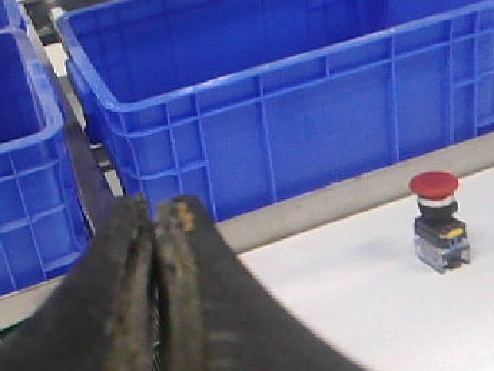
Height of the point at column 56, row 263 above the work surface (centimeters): 6.3
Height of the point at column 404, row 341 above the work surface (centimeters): 0.0
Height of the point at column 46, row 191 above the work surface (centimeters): 13.4
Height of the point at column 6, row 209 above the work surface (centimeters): 12.9
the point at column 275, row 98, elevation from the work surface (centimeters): 15.8
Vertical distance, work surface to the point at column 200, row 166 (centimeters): 11.5
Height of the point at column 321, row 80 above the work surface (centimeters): 16.4
